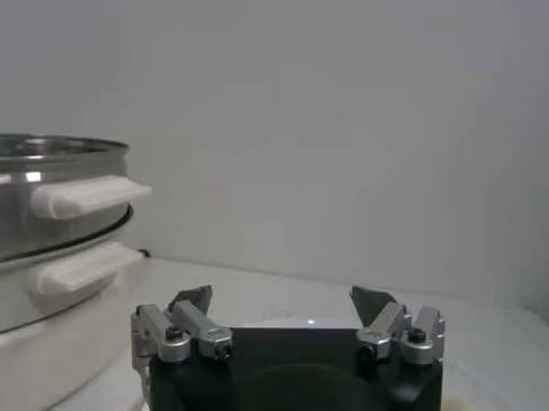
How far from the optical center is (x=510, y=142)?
493mm

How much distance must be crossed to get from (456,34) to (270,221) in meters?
0.372

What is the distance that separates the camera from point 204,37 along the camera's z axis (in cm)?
56.5

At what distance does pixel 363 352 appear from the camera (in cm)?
14.5

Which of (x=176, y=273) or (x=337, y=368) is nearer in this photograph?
(x=337, y=368)

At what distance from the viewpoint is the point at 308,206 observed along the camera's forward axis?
58.5cm

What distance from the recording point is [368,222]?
1.864ft

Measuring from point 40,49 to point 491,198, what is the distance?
2.586 ft

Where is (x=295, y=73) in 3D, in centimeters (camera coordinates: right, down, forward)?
(3.1, -19.5, 54.1)

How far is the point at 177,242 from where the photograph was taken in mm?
660

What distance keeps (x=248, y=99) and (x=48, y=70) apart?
391 mm

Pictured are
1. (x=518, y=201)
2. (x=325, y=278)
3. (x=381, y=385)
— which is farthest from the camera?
(x=325, y=278)

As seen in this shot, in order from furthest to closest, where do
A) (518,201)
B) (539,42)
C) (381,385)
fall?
(518,201)
(539,42)
(381,385)

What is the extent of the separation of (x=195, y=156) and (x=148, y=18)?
0.763ft

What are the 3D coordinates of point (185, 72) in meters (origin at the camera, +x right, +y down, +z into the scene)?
(-0.144, -0.215, 0.586)

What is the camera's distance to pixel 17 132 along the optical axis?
2.304 feet

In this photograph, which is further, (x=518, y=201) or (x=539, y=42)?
(x=518, y=201)

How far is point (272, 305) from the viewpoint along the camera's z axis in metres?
0.494

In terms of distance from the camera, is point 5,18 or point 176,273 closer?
point 176,273

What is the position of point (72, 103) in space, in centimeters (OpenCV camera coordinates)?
(-37.0, -18.7, 65.7)

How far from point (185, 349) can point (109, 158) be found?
0.212 metres

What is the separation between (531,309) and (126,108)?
0.717 m

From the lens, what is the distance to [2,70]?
0.683 meters
